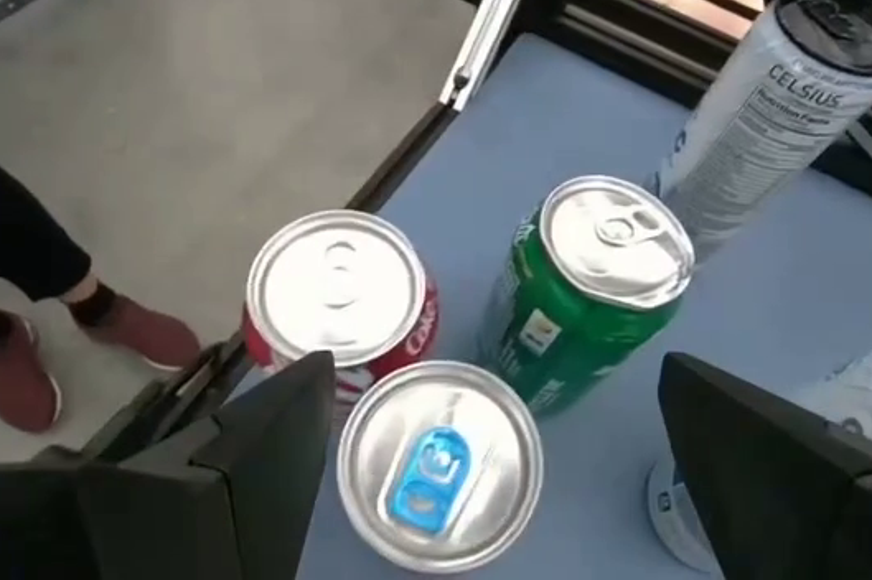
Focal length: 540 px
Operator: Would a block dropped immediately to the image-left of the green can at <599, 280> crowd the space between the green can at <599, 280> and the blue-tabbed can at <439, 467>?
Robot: yes
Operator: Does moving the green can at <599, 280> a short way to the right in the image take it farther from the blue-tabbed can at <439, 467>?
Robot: yes
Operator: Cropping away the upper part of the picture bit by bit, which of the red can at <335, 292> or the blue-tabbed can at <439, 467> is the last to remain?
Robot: the blue-tabbed can
